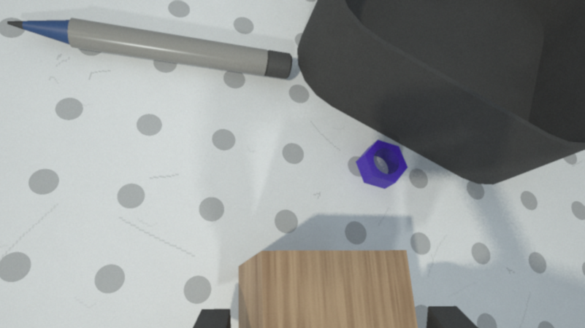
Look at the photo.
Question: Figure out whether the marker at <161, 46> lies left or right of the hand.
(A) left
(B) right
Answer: A

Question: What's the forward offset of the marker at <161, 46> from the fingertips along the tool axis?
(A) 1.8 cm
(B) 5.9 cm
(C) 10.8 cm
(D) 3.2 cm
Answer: B

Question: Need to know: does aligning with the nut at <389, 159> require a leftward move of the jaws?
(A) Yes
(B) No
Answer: B

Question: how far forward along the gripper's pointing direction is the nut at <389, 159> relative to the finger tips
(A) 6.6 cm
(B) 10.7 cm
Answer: A

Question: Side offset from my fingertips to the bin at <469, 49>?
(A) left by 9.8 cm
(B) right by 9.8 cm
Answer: B

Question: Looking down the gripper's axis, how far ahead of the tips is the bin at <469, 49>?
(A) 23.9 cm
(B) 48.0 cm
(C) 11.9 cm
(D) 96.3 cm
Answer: C

